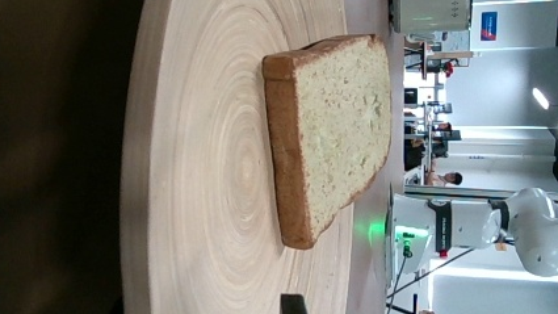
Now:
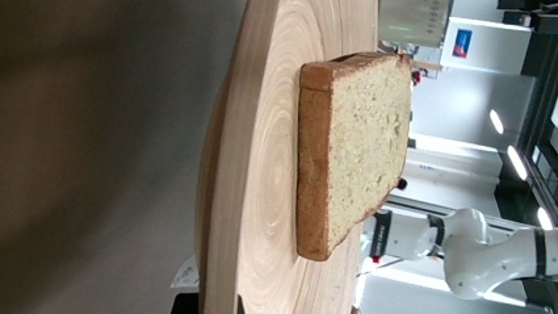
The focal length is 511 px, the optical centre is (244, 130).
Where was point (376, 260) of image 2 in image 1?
[443, 255]
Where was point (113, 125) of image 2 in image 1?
hidden
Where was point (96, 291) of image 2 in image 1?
hidden
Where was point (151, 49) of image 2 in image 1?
hidden
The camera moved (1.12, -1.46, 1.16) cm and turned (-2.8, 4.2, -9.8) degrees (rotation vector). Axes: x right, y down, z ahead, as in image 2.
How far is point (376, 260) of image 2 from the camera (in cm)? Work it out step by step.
Same point in image 1: (443, 255)
Lens distortion: small
With the camera's turn undone = (443, 255) rotated by (2.8, -4.2, 9.8) degrees = (378, 254)
Disparity in y = 254 - 260 = -6 px, too small to triangulate
Estimated depth ≈ 125.7 cm
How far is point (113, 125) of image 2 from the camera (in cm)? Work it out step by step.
Same point in image 1: hidden, so can't triangulate
Estimated depth ≈ 20.7 cm
